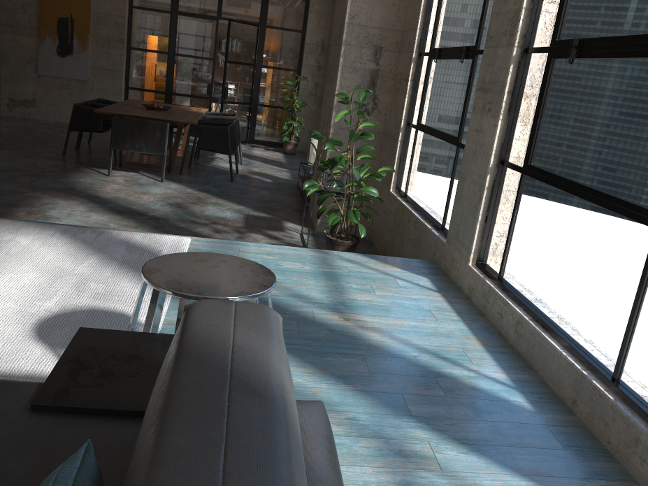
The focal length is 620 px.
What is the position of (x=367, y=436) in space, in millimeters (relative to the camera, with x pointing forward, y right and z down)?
(2136, 149, 664)

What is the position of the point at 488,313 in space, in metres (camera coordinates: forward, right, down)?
(3.42, 0.90, 0.39)

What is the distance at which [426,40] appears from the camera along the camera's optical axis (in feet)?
17.9

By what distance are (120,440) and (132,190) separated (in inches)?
246

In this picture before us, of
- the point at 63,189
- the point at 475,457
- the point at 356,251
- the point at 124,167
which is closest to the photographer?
the point at 475,457

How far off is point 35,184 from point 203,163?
3112mm

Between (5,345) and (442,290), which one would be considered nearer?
(5,345)

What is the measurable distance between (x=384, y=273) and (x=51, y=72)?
1008 centimetres

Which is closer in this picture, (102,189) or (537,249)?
(537,249)

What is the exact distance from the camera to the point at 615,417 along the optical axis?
225 cm

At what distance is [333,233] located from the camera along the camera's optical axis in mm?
5276

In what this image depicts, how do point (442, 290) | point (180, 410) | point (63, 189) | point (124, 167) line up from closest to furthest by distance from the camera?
point (180, 410) → point (442, 290) → point (63, 189) → point (124, 167)

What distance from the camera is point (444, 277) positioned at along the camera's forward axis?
13.3ft

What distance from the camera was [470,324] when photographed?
3.29m

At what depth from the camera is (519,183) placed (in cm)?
334

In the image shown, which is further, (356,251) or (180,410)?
(356,251)

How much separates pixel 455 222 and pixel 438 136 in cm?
101

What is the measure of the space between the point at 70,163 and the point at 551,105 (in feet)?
22.4

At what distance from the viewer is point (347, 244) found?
5351mm

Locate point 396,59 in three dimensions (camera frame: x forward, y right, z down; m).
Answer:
(6.15, 0.71, -1.82)

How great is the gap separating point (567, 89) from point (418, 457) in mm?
1898

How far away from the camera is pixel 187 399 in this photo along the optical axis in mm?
923

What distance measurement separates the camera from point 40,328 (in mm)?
2552
